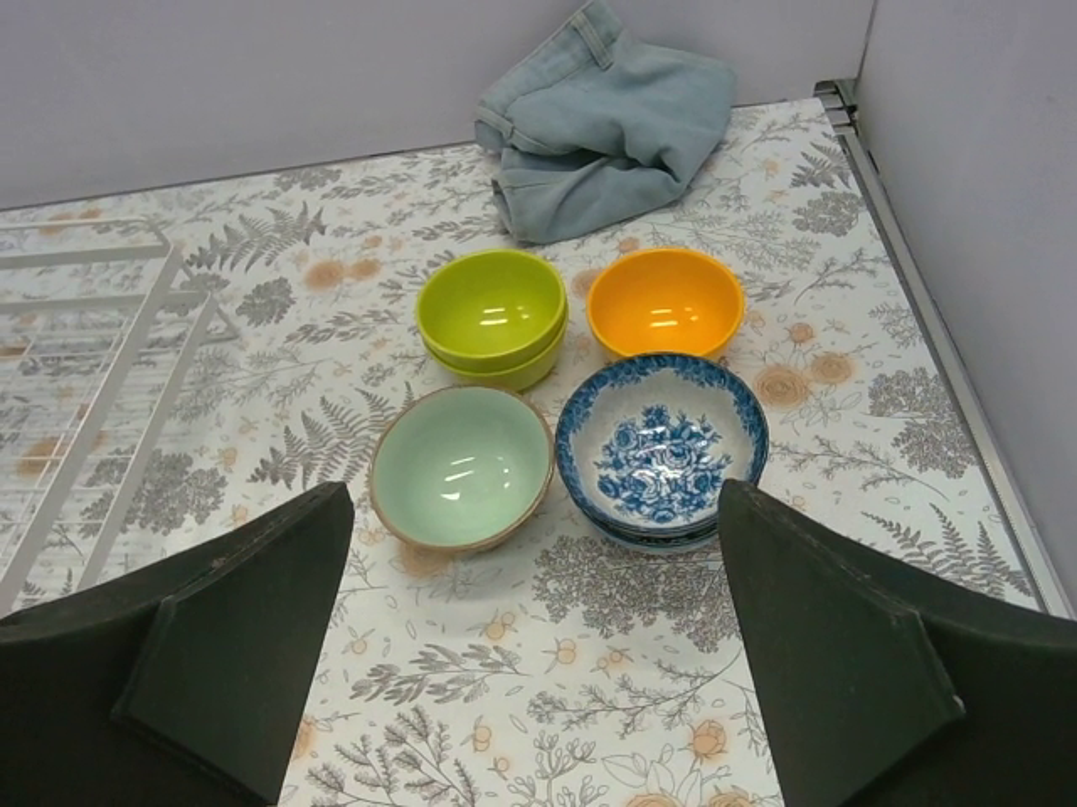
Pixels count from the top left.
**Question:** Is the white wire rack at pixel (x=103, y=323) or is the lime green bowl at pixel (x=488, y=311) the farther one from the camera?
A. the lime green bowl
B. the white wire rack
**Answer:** B

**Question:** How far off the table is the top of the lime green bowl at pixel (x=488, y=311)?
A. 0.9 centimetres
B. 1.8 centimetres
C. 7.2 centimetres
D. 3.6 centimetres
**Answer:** C

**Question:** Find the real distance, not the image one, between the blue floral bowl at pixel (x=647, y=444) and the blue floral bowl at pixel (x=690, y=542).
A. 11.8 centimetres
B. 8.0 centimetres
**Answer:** B

